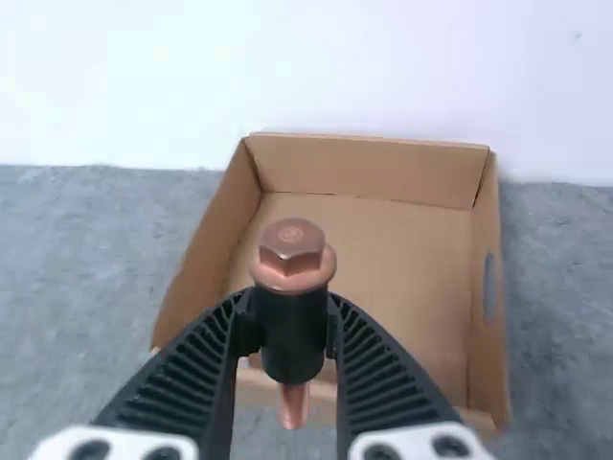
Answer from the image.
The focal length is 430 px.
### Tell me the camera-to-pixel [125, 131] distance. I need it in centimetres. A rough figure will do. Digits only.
41

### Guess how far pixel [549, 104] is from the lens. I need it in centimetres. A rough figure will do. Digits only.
33

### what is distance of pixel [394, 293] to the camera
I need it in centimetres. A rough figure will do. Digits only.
33

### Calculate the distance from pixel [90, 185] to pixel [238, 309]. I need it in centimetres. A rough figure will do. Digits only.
39

